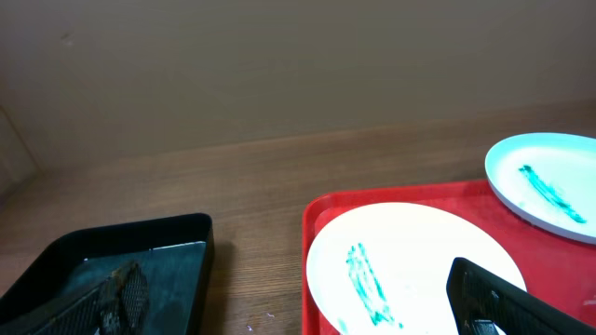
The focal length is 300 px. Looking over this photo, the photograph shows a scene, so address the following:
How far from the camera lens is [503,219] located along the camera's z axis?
0.342 metres

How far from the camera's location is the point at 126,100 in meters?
0.567

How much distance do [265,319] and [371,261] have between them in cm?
11.8

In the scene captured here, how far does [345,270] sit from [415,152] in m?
0.286

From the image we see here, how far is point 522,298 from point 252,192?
40.6 centimetres

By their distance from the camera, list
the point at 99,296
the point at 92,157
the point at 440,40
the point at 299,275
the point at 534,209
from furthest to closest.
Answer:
1. the point at 92,157
2. the point at 440,40
3. the point at 534,209
4. the point at 299,275
5. the point at 99,296

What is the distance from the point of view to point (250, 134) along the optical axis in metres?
0.618

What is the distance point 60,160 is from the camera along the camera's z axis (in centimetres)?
62.0

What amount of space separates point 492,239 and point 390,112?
370 millimetres

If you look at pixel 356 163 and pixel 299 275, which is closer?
pixel 299 275

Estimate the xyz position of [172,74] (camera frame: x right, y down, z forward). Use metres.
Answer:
(-0.231, -0.171, 0.550)

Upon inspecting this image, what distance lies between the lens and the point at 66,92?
0.553 metres

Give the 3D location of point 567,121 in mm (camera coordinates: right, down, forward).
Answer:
(490, -86, 545)

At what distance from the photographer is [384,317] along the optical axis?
255 millimetres

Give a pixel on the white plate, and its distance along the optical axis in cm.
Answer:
(410,261), 30.3 cm

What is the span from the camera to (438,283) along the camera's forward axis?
0.277 meters

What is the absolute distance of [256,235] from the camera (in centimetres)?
36.9

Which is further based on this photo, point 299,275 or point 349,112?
point 349,112
